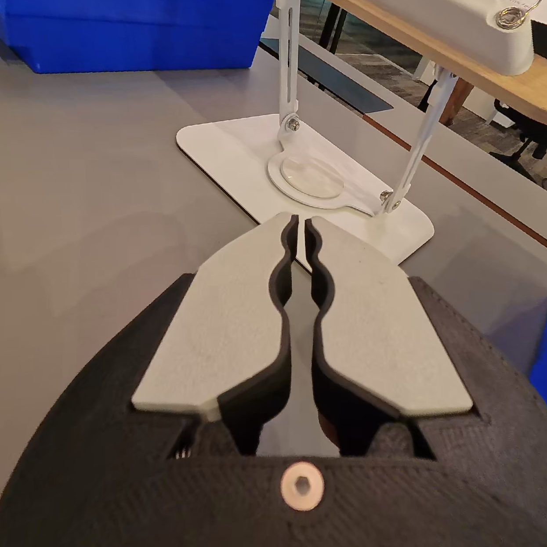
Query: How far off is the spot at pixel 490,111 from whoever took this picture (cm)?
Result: 327.9
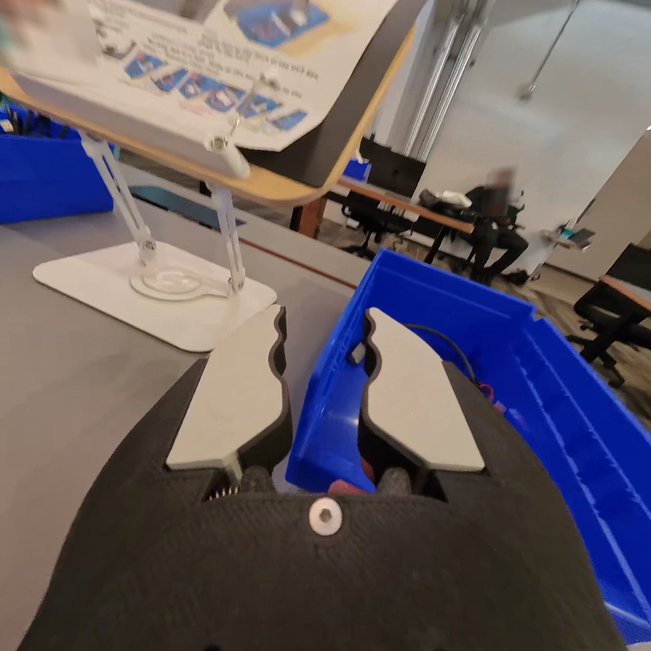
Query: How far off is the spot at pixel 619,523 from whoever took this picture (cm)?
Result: 16.8
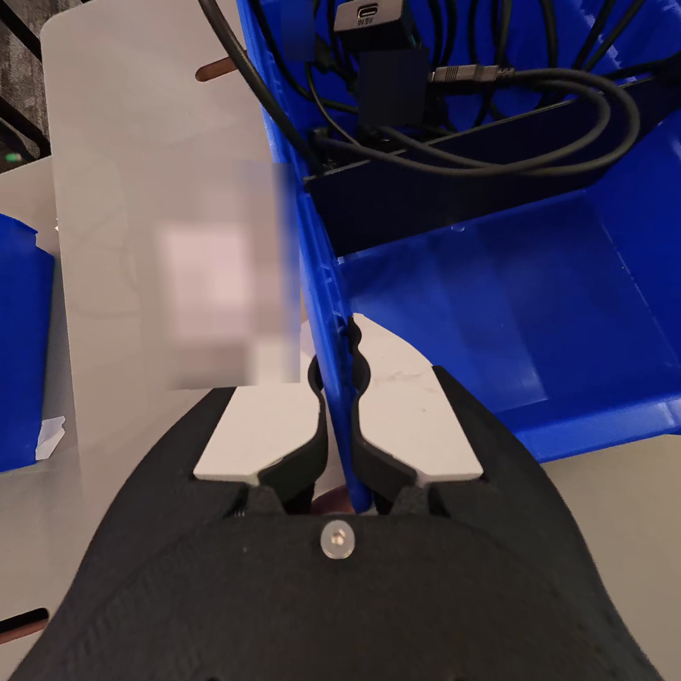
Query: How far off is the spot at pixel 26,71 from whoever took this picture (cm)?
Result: 148.7
